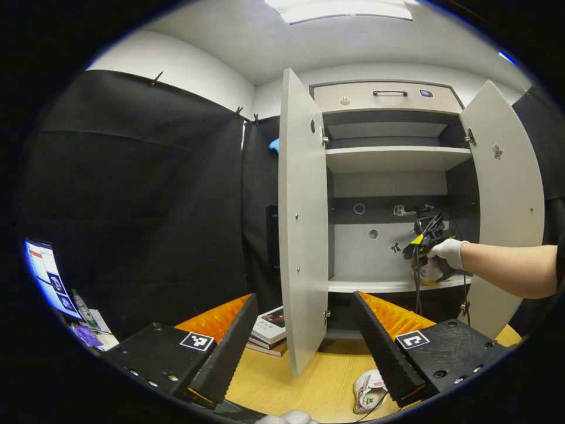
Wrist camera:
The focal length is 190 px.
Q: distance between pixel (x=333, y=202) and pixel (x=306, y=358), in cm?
61.1
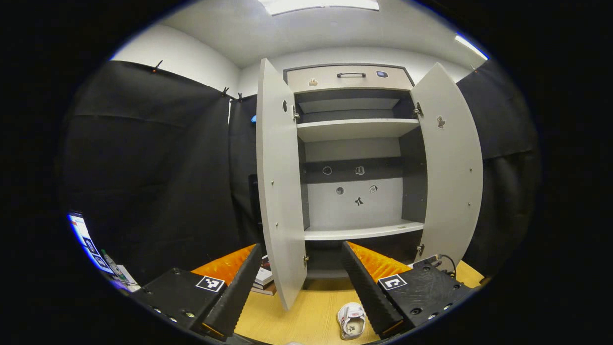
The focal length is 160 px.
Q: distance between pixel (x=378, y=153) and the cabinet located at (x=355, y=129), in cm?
21.9
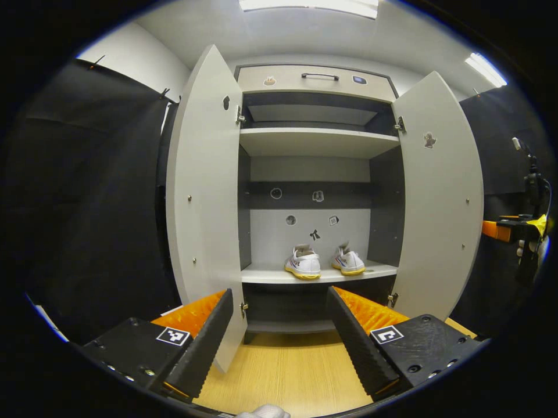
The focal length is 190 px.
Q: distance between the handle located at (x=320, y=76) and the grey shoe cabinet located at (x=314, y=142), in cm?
25.4
